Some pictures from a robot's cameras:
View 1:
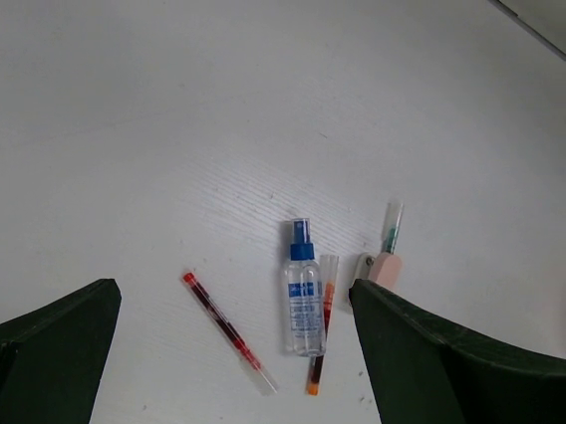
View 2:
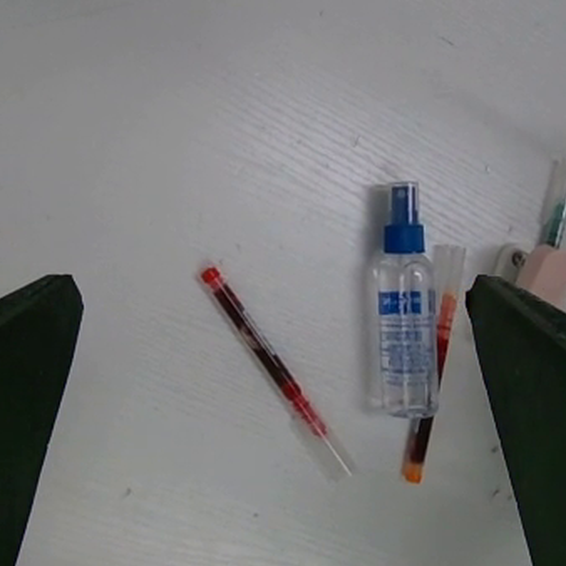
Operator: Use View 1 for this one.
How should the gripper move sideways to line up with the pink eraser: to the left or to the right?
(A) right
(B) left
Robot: A
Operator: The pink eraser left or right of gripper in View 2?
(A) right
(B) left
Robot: A
